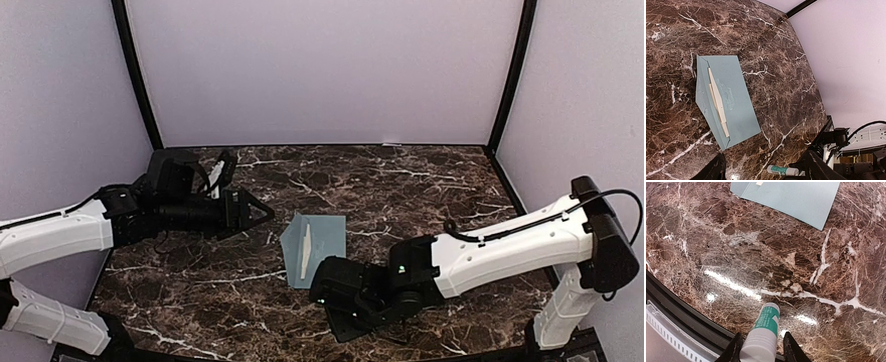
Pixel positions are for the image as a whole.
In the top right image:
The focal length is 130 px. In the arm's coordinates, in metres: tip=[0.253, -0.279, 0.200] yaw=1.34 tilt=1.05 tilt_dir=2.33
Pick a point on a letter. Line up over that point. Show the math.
Letter: at (717, 101)
Going straight down, the gripper lands at: (700, 145)
Gap right in the picture ≈ 0.029 m
Gap up in the picture ≈ 0.098 m
Picture right, in the arm's axes = (cos(yaw), sin(yaw)) = (cos(1.34), sin(1.34)) = (0.229, 0.973)
Picture up, in the arm's axes = (-sin(yaw), cos(yaw)) = (-0.973, 0.229)
Move = gap right × picture right + gap up × picture up = 0.029 × (0.229, 0.973) + 0.098 × (-0.973, 0.229) = (-0.089, 0.051) m
Target = tip + move = (0.253, -0.279) + (-0.089, 0.051) = (0.164, -0.228) m
Length of the move = √((-0.089)² + 0.051²) = 0.103 m
Lined up to begin with (within 0.02 m)? 0.103 ≥ 0.02, so no
